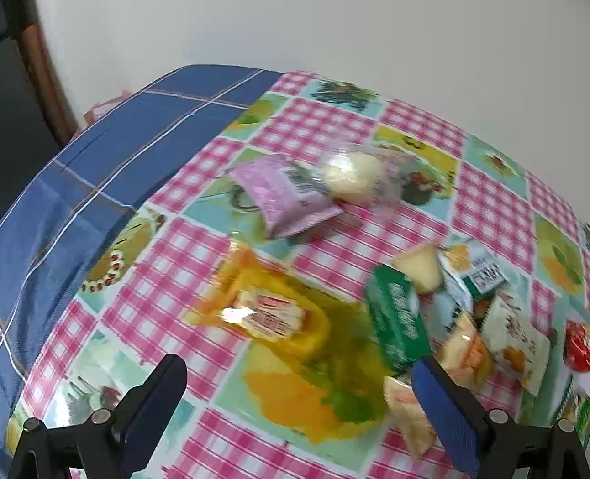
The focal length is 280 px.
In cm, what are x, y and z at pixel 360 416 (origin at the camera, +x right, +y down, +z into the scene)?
(4.6, 12.2, 16.4)

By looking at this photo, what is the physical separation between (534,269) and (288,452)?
31.9 centimetres

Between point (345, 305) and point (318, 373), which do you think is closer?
point (318, 373)

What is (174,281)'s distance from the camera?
0.219 m

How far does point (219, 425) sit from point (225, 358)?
5.0 centimetres

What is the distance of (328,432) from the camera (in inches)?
6.17

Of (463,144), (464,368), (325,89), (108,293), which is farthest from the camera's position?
(325,89)

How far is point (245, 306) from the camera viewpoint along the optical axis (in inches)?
6.44

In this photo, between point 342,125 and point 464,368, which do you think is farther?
point 342,125

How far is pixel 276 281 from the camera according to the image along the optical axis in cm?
18.4

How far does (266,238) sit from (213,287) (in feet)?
0.252

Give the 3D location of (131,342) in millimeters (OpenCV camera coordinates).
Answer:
(-132, 78, 186)

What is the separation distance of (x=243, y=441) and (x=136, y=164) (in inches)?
12.90

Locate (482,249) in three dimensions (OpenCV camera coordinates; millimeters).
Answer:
(174, 4, 220)

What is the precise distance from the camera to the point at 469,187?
0.969ft

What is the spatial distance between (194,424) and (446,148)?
0.414m

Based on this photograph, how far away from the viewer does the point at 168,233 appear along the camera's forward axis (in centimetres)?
24.7

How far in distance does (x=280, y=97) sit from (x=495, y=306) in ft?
1.242

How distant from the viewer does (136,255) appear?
0.764ft

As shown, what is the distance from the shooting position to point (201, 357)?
0.184 m

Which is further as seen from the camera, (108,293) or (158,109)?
(158,109)

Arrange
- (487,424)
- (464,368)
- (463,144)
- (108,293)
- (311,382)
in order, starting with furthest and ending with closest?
(463,144)
(108,293)
(311,382)
(464,368)
(487,424)

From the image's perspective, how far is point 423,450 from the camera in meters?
0.129
